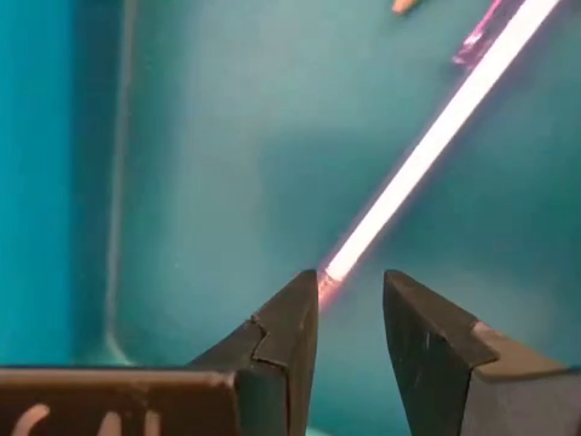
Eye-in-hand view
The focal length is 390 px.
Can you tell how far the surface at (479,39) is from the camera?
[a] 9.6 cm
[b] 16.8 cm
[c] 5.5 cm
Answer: a
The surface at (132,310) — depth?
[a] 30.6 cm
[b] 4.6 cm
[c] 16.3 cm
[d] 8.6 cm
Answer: c
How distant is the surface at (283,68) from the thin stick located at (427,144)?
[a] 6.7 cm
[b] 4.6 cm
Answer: b
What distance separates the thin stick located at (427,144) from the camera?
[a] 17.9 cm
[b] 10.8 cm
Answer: b
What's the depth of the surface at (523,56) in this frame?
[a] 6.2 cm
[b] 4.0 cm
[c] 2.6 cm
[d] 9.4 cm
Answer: d
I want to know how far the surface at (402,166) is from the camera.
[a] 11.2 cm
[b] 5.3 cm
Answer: a
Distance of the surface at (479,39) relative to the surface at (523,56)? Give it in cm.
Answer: 1.2 cm.
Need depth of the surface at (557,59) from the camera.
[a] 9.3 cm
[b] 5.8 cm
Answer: a
